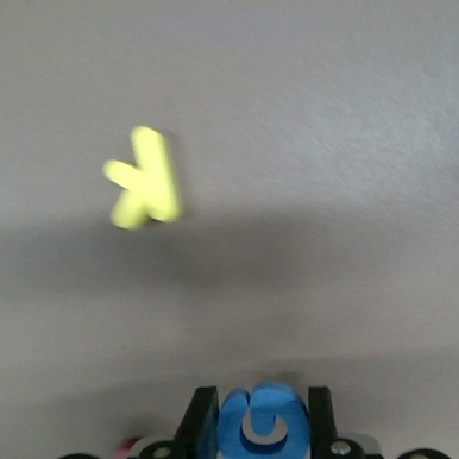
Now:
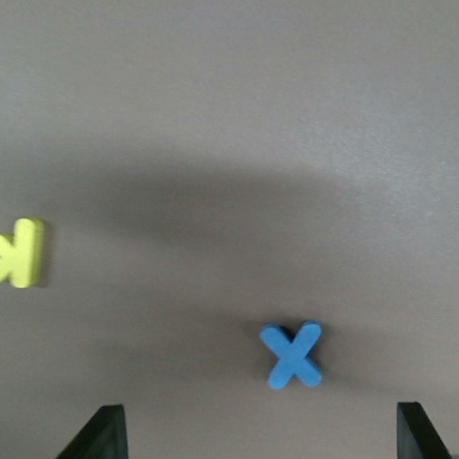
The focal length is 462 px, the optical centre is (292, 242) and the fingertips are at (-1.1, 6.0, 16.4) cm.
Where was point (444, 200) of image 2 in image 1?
out of view
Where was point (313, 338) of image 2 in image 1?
out of view
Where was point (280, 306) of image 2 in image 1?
out of view
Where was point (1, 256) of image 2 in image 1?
[127, 186]
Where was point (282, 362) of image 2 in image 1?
out of view
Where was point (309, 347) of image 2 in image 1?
out of view
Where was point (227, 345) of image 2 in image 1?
[439, 204]
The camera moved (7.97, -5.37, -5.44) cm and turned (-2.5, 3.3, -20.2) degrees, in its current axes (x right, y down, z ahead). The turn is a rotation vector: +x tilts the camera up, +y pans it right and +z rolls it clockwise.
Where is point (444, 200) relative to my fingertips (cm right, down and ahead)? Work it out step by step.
In image 1: out of view, so can't triangulate
Estimated depth ≈ 21.7 cm
Right of the camera = (x - centre x) × depth / focal length = (444 - 292) × 21.7 / 462 = 7.1 cm
Down from the camera = (y - centre y) × depth / focal length = (200 - 242) × 21.7 / 462 = -2.0 cm
Offset = (right, down, depth) - fingertips = (7.1, -2.0, 21.7) - (-1.1, 6.0, 16.4) = (8.2, -8.0, 5.3) cm
Between the fingers? no
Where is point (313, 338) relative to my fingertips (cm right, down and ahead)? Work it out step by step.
In image 1: out of view, so can't triangulate
Estimated depth ≈ 21.8 cm
Right of the camera = (x - centre x) × depth / focal length = (313 - 292) × 21.8 / 462 = 1.0 cm
Down from the camera = (y - centre y) × depth / focal length = (338 - 242) × 21.8 / 462 = 4.5 cm
Offset = (right, down, depth) - fingertips = (1.0, 4.5, 21.8) - (-1.1, 6.0, 16.4) = (2.1, -1.5, 5.4) cm
Between the fingers? no
